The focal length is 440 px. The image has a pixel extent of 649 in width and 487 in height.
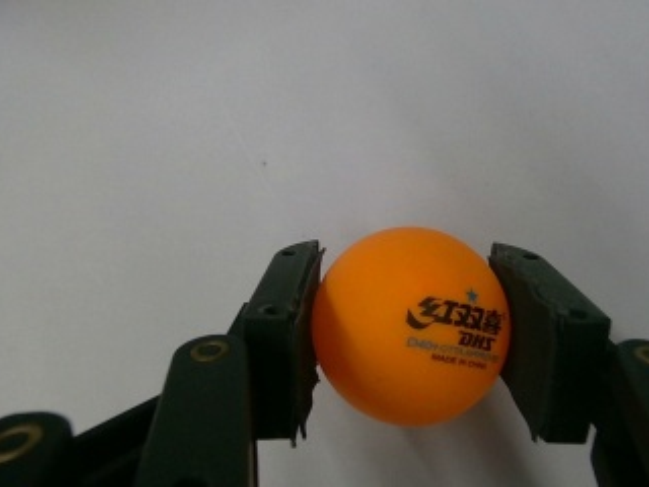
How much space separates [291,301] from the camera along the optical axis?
0.072 metres

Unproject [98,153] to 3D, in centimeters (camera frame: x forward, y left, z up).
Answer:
(16.7, 8.2, 3.3)

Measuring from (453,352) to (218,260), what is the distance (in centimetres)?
9.5

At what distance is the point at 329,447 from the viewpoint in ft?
0.381

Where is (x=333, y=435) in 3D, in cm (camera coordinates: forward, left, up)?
(11.7, -0.3, -5.1)

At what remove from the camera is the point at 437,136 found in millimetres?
142

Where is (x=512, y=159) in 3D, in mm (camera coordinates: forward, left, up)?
(134, -59, 26)

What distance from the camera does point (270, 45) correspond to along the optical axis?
6.66 inches

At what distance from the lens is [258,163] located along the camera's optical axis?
152 mm

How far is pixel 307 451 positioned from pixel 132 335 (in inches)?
2.52

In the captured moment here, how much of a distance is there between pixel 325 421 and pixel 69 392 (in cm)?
7.8

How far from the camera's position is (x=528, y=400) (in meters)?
0.072

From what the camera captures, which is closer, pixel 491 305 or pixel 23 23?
pixel 491 305

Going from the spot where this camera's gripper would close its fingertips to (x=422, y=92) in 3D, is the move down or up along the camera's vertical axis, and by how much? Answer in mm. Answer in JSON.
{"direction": "up", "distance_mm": 58}

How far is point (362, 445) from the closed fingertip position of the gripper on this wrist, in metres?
0.047

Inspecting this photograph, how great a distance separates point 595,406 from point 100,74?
0.198m

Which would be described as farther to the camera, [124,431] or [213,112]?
[213,112]

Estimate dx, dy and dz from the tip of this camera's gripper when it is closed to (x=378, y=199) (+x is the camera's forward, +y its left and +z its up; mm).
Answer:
(27, 1, 20)

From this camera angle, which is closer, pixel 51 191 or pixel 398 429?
pixel 398 429

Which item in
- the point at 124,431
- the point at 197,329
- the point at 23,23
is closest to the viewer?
the point at 124,431

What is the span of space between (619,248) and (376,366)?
0.304ft

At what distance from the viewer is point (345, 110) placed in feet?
0.499

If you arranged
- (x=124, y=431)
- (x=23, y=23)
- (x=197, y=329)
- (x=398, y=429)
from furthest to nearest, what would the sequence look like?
1. (x=23, y=23)
2. (x=197, y=329)
3. (x=398, y=429)
4. (x=124, y=431)

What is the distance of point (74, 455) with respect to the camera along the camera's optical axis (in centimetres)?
5.8

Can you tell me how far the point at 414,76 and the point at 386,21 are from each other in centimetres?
2.8

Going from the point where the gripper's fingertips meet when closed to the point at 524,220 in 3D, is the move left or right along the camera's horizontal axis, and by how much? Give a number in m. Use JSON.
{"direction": "right", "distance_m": 0.041}

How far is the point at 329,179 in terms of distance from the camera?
14.4cm
